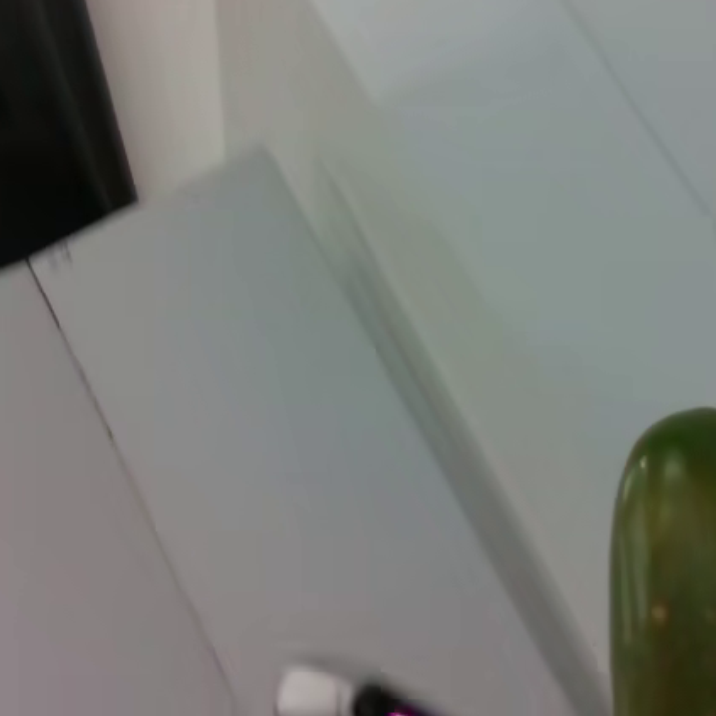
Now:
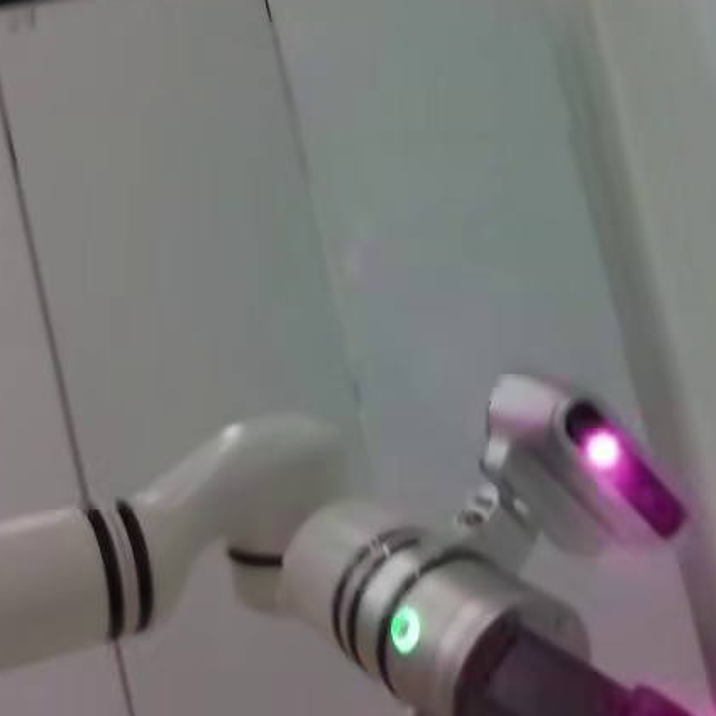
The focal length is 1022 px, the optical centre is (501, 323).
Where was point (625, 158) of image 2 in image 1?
[434, 369]
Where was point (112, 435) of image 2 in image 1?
out of view
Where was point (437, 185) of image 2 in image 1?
[260, 439]
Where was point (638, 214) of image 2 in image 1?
[460, 418]
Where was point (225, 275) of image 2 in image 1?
[57, 590]
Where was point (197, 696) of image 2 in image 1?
out of view
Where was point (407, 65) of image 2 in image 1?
[204, 332]
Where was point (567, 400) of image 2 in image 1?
[352, 689]
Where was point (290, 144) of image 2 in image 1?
[100, 438]
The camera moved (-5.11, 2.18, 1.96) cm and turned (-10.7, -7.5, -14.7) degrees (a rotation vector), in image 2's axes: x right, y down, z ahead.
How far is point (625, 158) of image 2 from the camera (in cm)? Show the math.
Same point in image 1: (434, 369)
Lens distortion: small
Corrected for the turn = (434, 369) rotated by (10.7, 7.5, 14.7) degrees = (582, 177)
Shift in x = 582 - 625 = -43 px
Pixels from centre = 582 - 501 = 81 px
Depth = (focal length * move right - pixels from centre * move ahead) / shift = (1022 * (-5.11) - 81 * 1.96) / (-43) = (-5222.42 - 158.76) / (-43) = -5381.18 / (-43) = 125.1 cm
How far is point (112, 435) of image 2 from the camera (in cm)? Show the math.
Same point in image 1: out of view, so can't triangulate
Depth by eye ~ 138.7 cm
